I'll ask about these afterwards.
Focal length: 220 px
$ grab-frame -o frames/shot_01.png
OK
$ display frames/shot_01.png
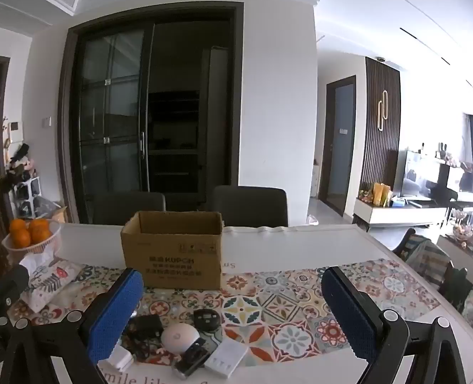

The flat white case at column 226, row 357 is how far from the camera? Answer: 0.29 m
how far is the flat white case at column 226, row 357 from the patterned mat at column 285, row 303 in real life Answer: 0.20 m
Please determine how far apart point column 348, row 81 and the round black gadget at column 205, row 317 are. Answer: 3.41 m
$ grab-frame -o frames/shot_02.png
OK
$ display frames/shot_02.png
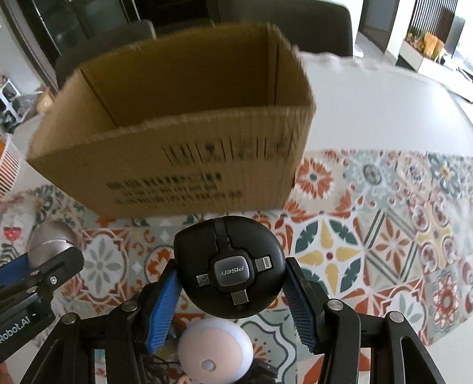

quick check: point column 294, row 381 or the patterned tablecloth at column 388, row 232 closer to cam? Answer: Point column 294, row 381
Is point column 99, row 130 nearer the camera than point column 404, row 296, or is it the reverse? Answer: Point column 404, row 296
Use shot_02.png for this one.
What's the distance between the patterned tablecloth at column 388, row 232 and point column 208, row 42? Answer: 0.30 m
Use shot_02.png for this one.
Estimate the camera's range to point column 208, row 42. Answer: 0.19 m
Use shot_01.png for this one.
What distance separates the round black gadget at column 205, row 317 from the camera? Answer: 0.37 m
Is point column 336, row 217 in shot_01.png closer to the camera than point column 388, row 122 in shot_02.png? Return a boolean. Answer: False
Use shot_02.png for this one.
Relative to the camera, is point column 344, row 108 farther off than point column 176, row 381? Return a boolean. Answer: True
